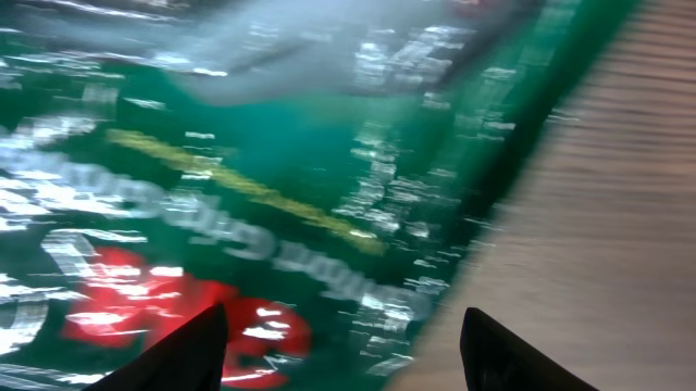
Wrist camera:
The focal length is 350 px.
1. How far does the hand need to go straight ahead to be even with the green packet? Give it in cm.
Roughly 1.0cm.
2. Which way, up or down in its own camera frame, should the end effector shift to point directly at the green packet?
Up.
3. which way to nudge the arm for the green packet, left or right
Left.
